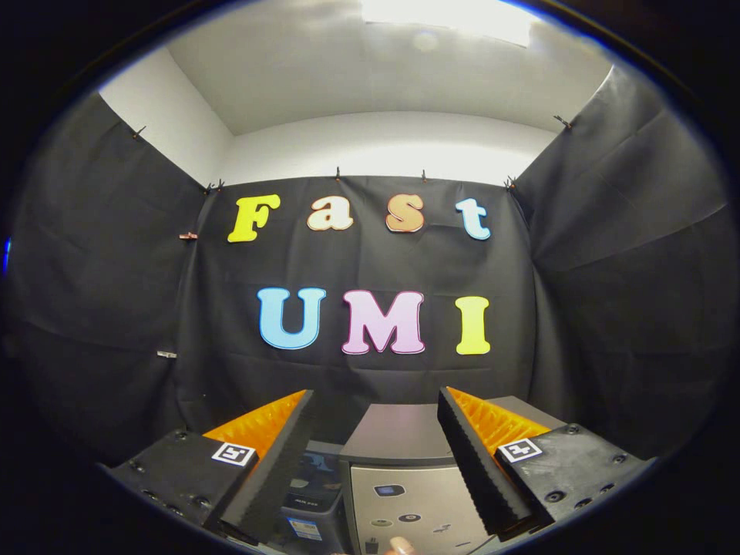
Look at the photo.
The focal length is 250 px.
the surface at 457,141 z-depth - 170.2 cm.
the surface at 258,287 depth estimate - 116.1 cm.
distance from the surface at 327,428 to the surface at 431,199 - 143.8 cm.
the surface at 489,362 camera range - 98.0 cm.
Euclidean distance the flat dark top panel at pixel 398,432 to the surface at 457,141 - 218.9 cm.
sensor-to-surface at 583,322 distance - 72.4 cm.
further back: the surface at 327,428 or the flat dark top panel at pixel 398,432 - The surface at 327,428.
